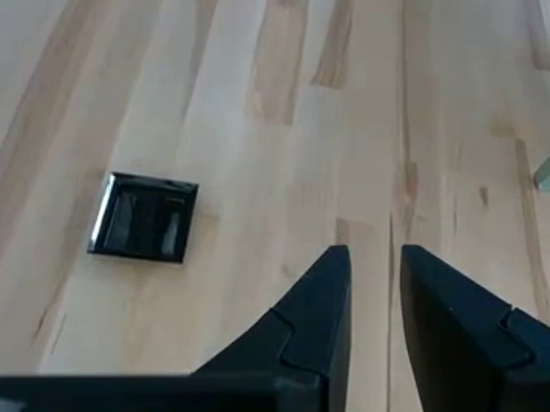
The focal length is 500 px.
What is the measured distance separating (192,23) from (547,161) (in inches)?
13.35

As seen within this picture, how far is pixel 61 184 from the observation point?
1.256 ft

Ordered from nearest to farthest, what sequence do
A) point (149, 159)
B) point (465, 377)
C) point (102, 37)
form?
point (465, 377), point (149, 159), point (102, 37)

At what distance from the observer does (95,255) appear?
0.362 metres

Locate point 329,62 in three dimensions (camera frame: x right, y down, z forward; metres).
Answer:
(0.052, -0.134, 0.462)

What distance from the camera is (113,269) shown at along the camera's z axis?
359mm

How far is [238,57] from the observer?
0.453 metres

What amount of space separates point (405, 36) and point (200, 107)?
222mm

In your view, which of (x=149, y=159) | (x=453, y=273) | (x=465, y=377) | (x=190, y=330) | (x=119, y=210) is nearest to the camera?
(x=465, y=377)

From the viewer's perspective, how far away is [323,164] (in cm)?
41.3

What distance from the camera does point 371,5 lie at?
50.2cm

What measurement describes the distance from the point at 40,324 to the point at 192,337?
0.308 ft

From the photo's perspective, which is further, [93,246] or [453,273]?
[93,246]

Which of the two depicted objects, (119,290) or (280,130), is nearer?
(119,290)

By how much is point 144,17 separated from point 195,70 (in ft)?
0.242

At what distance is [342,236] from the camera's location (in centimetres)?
38.5

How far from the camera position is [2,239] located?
0.361m

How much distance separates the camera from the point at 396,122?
43.9cm

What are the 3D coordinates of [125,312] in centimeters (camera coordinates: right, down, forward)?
(-9.6, 7.0, 34.8)

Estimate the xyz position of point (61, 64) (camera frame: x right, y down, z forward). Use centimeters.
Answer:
(-17.3, -11.7, 43.0)

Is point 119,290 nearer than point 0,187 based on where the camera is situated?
Yes

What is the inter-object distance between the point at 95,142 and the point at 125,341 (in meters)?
0.154

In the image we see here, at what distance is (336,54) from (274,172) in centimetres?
14.3
